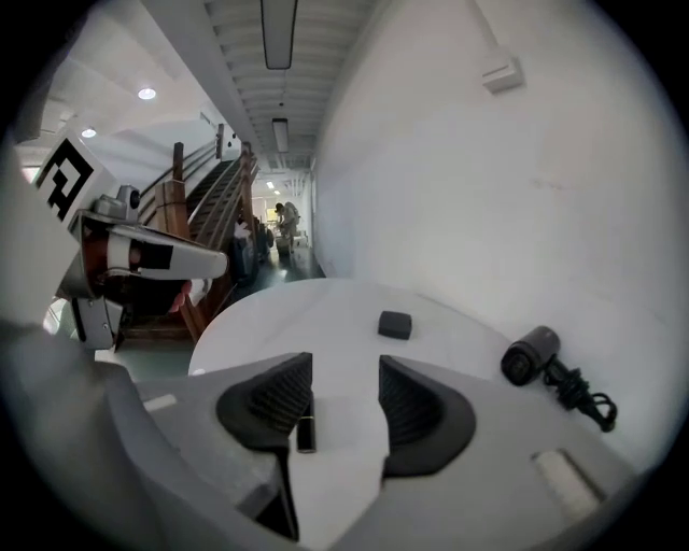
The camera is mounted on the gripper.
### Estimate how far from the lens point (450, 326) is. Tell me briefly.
32.1 cm.

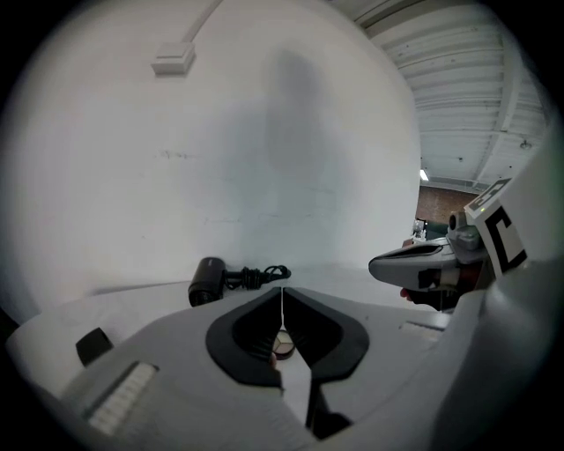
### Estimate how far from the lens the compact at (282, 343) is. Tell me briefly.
17.3 cm.

